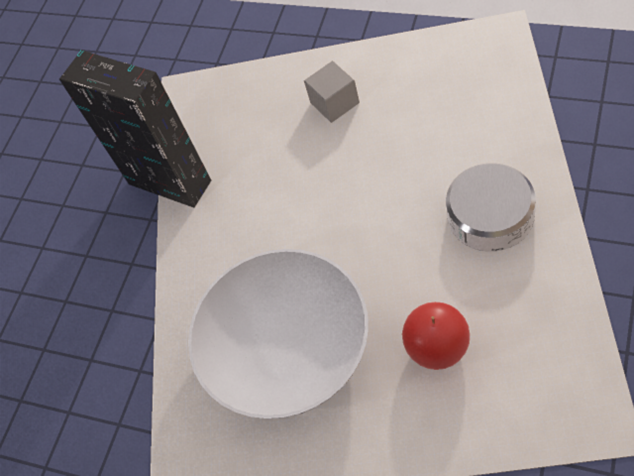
Prompt: Estimate the distance that separates the box at (x=137, y=126) and the can at (x=490, y=206). [centimeters] Return JSON.
Response: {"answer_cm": 34.5}

Prompt: Let me know the depth of the bowl at (x=278, y=333). [centimeters] Return JSON.
Response: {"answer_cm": 83.5}

Prompt: depth of the box at (x=137, y=126)
[centimeters] Return JSON.
Response: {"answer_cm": 82.2}

Prompt: Does the gap between the lens and the can at (x=490, y=206) exceed 100 centimeters? Return JSON.
Response: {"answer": false}

Prompt: distance from camera to the cube at (x=332, y=91) in centimeters? Return JSON.
Response: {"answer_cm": 92.8}

Prompt: From where this photo was taken, how far away is the surface at (x=92, y=143) in centimeters? Return JSON.
Response: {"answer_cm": 101.1}

Prompt: How far from the camera would you say the surface at (x=427, y=418) is in centimeters? Return JSON.
Response: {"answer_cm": 77.0}

Prompt: What's the camera's distance to the surface at (x=183, y=96) in centimeters? Return JSON.
Response: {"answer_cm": 101.9}

